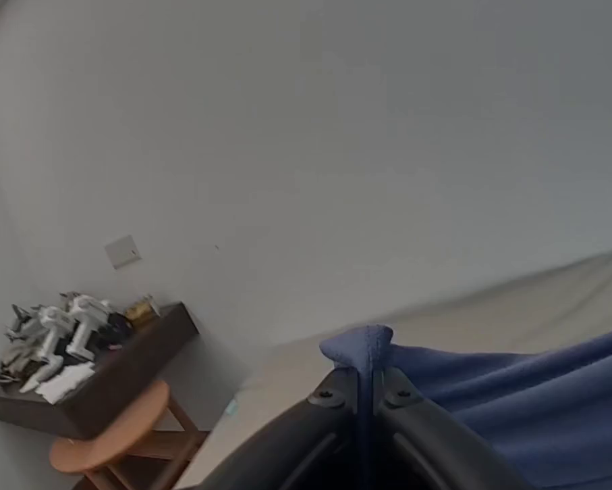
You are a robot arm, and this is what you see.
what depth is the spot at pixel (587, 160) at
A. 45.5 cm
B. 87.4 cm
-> B
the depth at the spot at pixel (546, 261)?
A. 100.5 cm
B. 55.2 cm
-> A
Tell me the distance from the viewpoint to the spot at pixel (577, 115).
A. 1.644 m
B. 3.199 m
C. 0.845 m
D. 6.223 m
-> C
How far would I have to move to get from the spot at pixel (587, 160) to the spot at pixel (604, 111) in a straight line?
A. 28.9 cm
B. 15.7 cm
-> B
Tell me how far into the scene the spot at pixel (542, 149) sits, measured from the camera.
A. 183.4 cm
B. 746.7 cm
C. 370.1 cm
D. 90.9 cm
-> D
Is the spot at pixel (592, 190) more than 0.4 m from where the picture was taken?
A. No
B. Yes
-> B
